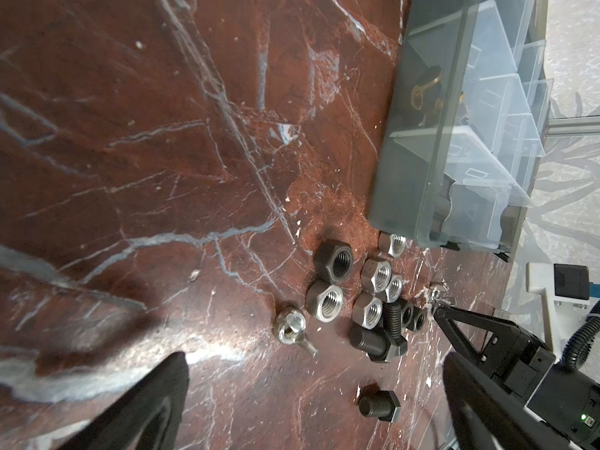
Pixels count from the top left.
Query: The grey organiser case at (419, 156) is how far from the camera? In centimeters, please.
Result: 15 cm
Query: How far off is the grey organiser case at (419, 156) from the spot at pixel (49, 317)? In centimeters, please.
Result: 18 cm
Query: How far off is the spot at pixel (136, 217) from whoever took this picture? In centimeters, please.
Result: 10 cm
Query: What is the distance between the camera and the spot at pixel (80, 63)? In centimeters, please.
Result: 8 cm
